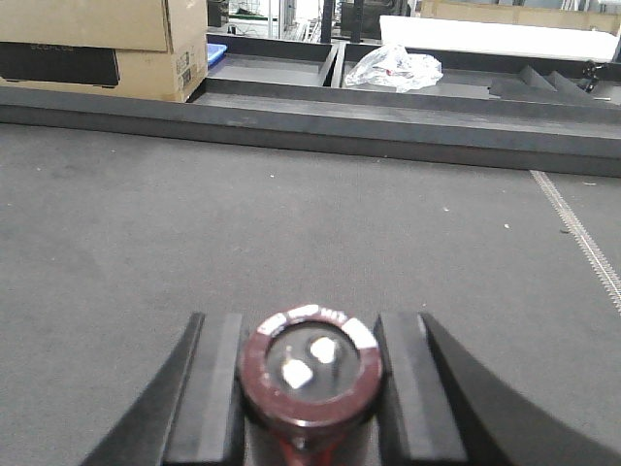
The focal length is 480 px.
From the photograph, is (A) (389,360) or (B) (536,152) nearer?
(A) (389,360)

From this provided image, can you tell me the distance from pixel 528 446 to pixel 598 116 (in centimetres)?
124.7

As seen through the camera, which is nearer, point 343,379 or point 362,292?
point 343,379

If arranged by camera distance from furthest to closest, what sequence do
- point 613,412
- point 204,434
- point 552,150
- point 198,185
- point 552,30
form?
1. point 552,30
2. point 552,150
3. point 198,185
4. point 613,412
5. point 204,434

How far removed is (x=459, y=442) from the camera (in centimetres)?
7.6

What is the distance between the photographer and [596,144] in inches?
34.30

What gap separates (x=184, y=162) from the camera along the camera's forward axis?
88.2cm

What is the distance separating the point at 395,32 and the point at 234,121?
55.60 inches

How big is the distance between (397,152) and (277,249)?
37.2 centimetres

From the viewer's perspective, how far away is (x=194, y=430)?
0.075m

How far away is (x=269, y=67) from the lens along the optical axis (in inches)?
68.29

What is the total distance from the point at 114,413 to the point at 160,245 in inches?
10.52

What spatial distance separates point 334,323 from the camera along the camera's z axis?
0.100 m

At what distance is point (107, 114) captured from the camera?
0.942m

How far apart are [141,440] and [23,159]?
927 millimetres

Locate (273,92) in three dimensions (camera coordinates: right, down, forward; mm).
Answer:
(-92, -306, 1178)

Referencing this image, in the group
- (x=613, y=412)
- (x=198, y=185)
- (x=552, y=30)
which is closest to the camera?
(x=613, y=412)

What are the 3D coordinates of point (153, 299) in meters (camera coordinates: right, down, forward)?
(-0.192, 0.102, 0.588)

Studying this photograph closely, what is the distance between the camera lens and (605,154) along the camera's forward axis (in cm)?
88.0

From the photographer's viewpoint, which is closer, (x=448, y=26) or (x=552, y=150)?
(x=552, y=150)

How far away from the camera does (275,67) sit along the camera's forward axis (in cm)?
173.6

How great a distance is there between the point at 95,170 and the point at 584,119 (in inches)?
41.43

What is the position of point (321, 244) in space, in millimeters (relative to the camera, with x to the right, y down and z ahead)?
(16, 40, 698)
